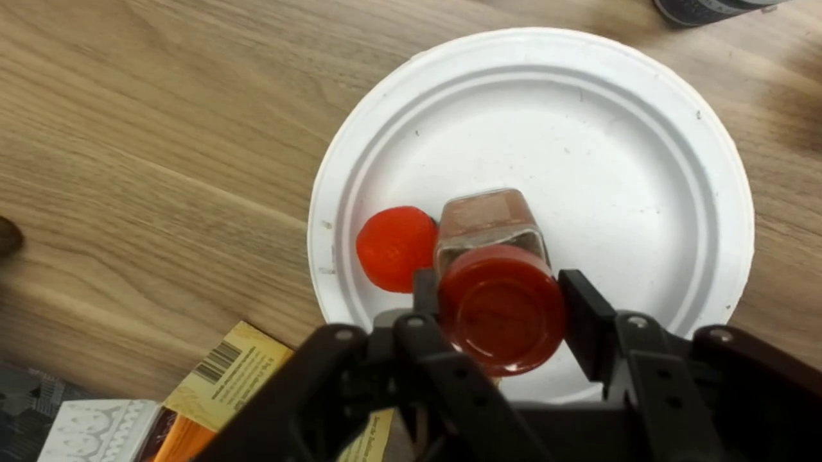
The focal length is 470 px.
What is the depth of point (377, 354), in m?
0.119
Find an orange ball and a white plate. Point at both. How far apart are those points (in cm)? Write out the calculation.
Orange ball: at (397, 248), depth: about 22.4 cm
White plate: at (713, 192), depth: about 22.0 cm
Gap in the image plane: about 15.0 cm
Depth gap = 22.4 - 22.0 = 0.4 cm
Distance = sqrt(gap in the image plane^2 + depth gap^2) = sqrt(15.0^2 + 0.4^2) = 15.0 cm
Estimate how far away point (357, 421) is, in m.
0.118
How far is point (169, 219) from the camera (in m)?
0.277
